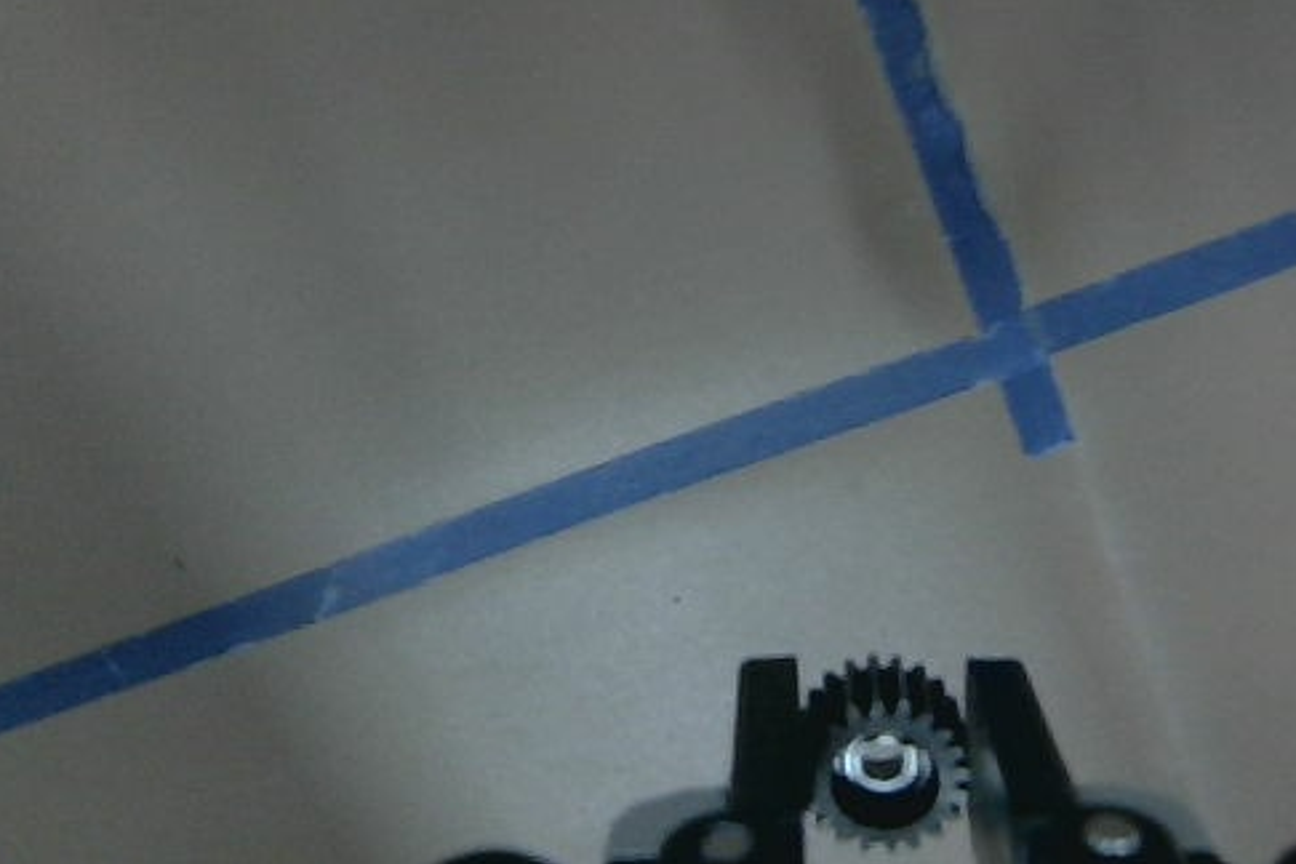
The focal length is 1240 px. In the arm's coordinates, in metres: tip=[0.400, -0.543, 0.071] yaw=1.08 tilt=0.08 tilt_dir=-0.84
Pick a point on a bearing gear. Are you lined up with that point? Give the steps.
Bearing gear: pixel (894, 756)
Where the gripper would land: (880, 737)
Offset right in the image ≈ 0.002 m
Offset up in the image ≈ -0.001 m
Image right, in the arm's axes = (cos(yaw), sin(yaw)) = (cos(1.08), sin(1.08)) = (0.471, 0.882)
Image up, in the arm's axes = (-sin(yaw), cos(yaw)) = (-0.882, 0.471)
Move = offset right × image right + offset up × image up = 0.002 × (0.471, 0.882) + (-0.001) × (-0.882, 0.471) = (0.002, 0.001) m
Target = tip + move = (0.400, -0.543) + (0.002, 0.001) = (0.402, -0.542) m
Distance to move = √(0.002² + 0.001²) = 0.002 m
Lined up (within 0.02 m)? 0.002 < 0.02, so yes
